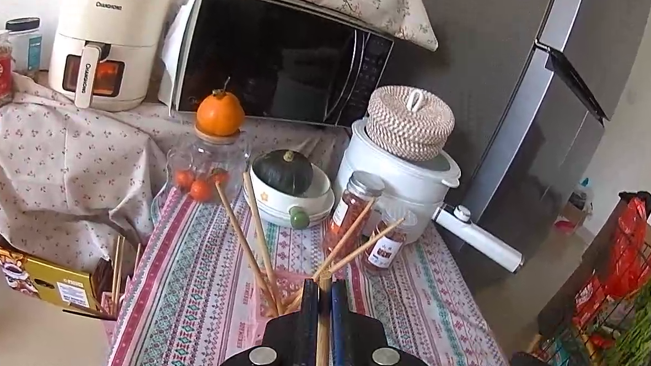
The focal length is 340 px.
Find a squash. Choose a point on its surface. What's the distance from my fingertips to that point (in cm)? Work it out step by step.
Where the fingertips would meet: at (326, 295), depth: about 13.1 cm
Squash: at (285, 171), depth: about 61.0 cm
Forward = object depth - fingertip depth = 61.0 - 13.1 = 47.9 cm
Right of the fingertips: about -7.3 cm
Down from the fingertips: about -9.8 cm
Distance = sqrt(forward^2 + right^2 + down^2) = sqrt(47.9^2 + (-7.3)^2 + (-9.8)^2) = 49.4 cm
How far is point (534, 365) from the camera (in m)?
0.218
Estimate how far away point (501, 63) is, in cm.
69.8
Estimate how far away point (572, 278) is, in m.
1.080
